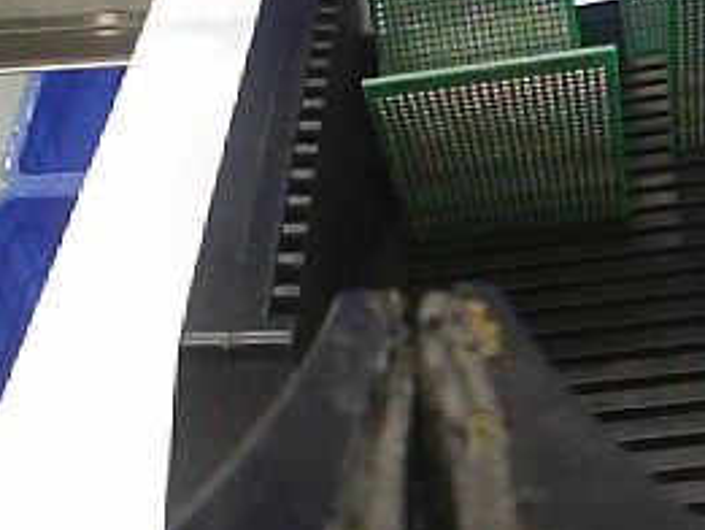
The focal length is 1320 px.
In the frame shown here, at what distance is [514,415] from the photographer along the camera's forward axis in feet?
0.308

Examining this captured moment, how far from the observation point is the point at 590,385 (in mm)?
316

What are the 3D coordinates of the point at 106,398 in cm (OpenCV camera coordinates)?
(-6.5, 3.4, 36.3)

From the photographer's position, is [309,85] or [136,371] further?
[136,371]

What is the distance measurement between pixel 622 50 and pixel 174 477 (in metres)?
0.244

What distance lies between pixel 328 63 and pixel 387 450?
0.215m

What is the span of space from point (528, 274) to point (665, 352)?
0.044m

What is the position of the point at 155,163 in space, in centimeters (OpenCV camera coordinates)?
(-6.6, -3.4, 44.8)

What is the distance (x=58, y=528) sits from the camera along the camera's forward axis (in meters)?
0.332

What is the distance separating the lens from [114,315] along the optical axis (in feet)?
1.275

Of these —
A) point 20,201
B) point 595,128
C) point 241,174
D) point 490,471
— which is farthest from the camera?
point 20,201

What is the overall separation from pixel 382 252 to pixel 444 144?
3.6 cm

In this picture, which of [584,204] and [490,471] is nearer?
[490,471]

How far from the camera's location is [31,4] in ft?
1.921

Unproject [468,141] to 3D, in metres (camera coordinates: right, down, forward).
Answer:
(0.029, -0.031, 0.335)

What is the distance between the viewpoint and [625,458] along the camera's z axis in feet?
0.288

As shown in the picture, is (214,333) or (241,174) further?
(241,174)

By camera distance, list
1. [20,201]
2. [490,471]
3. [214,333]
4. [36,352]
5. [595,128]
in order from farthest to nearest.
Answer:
[20,201] → [36,352] → [595,128] → [214,333] → [490,471]

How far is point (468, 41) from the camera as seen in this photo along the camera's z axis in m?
0.378

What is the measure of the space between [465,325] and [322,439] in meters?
0.022

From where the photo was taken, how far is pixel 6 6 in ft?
1.924

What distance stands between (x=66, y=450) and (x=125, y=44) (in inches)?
11.44

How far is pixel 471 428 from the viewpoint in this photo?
96mm
